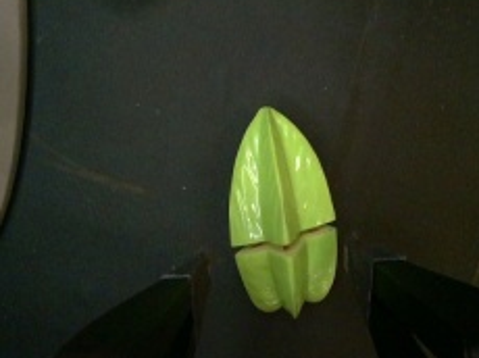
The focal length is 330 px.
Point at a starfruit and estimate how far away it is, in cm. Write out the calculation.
Location: (282, 213)
Edge pixels: (230, 212), (334, 212)
Size in pixels = 334 - 230 = 104 px
Physical size: about 5.3 cm
Distance = focal length * physical size / size in pixels = 330 * 5.3 / 104 = 16.8 cm
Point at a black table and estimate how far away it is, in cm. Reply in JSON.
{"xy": [396, 88], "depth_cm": 17.8}
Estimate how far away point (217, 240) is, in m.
0.19
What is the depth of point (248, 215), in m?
0.16
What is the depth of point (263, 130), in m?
0.16
